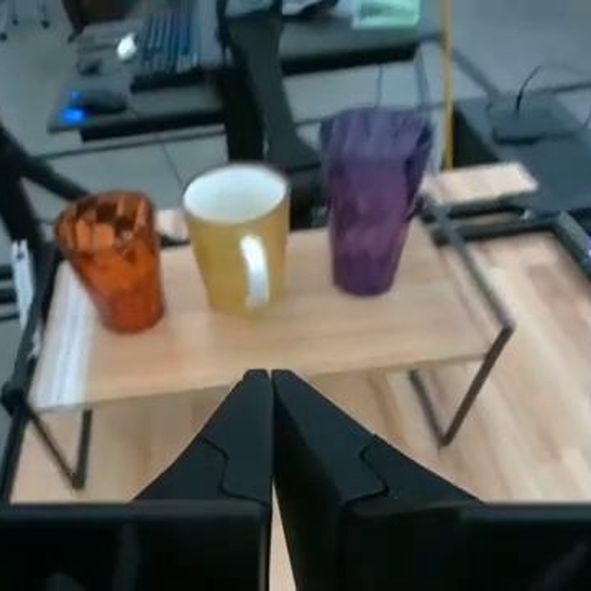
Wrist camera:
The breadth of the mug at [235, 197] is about 8.3 centimetres.
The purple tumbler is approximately 7.6 centimetres in width.
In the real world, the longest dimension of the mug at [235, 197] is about 14.1 centimetres.
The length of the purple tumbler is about 17.4 centimetres.
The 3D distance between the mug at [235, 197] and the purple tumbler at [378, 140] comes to 12.9 centimetres.
